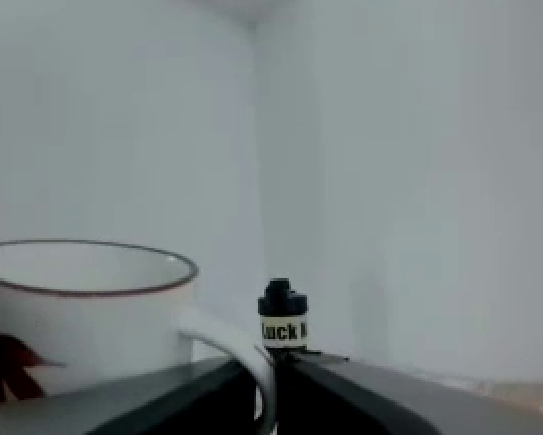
Q1. Work out how far the cup @ (86, 301) is from the camera's viewpoint.
A1. 74 mm.

Q2. Work out how far pixel (509, 228) is from the camera's viewpoint.
A2. 454 mm.

Q3. Work out how far pixel (123, 307) is from the camera's viewpoint.
A3. 79 mm.

Q4. Work out how far pixel (358, 395) is from the camera's viewpoint.
A4. 76 mm.

Q5. Work out how far pixel (515, 9) is from the camera's viewpoint.
A5. 423 mm.

Q6. Work out how far pixel (395, 204) is from the camera's viewpoint.
A6. 618 mm.

